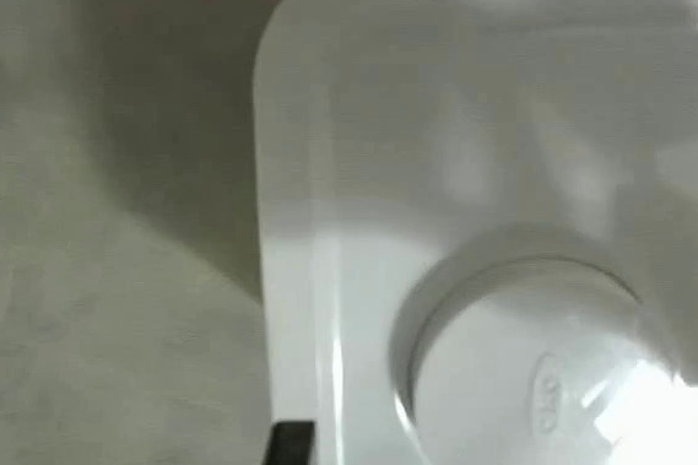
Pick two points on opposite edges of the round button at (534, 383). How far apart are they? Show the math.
Physical size ≈ 4.4 cm
Edge pixels: (421, 335), (621, 420)
Apparent size = sqrt((621 - 421)^2 + (420 - 335)^2) = 217 px
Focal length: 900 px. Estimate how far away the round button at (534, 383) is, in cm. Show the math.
Depth = focal length * physical size / apparent size = 900 * 4.4 / 217 = 18.2 cm
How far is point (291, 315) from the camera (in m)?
0.173
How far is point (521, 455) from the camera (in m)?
0.183
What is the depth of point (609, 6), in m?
0.154
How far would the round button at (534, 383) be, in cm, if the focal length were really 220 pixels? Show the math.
Depth = focal length * physical size / apparent size = 220 * 4.4 / 217 = 4.5 cm
